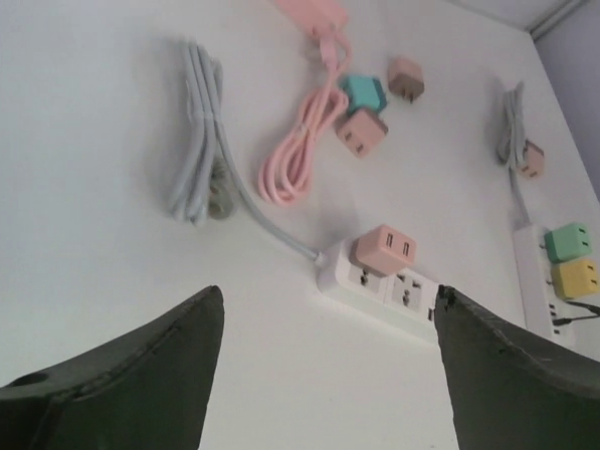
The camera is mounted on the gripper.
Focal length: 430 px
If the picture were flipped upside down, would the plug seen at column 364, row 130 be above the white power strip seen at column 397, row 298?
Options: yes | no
no
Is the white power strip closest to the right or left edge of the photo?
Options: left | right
right
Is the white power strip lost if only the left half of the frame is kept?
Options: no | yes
yes
